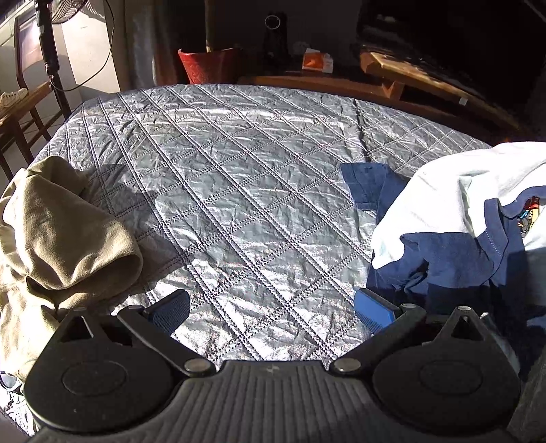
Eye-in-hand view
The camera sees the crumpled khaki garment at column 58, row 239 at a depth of 19 cm.
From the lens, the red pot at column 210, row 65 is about 78 cm away.
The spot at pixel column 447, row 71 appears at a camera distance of 75 cm.
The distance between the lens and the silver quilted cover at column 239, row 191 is 30 cm.
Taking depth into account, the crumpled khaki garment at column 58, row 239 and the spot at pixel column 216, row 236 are 17 cm apart.
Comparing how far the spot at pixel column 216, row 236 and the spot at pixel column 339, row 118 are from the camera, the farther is the spot at pixel column 339, row 118.
